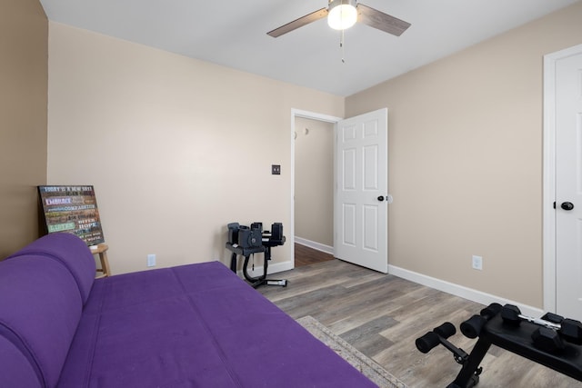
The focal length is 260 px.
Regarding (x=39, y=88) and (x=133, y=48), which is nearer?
(x=39, y=88)

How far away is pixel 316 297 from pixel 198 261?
1350mm

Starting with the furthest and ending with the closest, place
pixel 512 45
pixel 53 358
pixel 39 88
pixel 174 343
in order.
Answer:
pixel 512 45
pixel 39 88
pixel 174 343
pixel 53 358

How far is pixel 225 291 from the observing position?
147cm

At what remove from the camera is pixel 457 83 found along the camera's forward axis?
8.95 ft

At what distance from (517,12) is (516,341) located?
2448 millimetres

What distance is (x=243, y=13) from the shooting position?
6.95ft

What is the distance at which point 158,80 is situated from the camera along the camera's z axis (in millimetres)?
2684

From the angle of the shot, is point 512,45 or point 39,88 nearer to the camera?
point 39,88

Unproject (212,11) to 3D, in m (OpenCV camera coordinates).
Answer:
(-0.63, -1.46, 2.10)

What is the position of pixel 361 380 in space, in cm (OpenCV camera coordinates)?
(21, 56, 79)

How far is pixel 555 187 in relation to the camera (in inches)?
84.4

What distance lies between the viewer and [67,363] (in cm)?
86

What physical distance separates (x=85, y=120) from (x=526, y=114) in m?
3.89

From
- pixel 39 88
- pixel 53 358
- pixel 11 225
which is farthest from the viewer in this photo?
pixel 39 88

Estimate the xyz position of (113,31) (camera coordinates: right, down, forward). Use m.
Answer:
(-1.60, -1.47, 2.36)

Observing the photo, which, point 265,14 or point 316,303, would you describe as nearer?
point 265,14

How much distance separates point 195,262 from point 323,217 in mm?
2453

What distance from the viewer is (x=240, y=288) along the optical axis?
5.00ft

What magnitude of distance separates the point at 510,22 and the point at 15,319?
351 cm

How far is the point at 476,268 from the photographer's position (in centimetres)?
262

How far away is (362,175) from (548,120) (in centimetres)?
189

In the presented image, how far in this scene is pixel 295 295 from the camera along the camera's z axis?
8.96ft
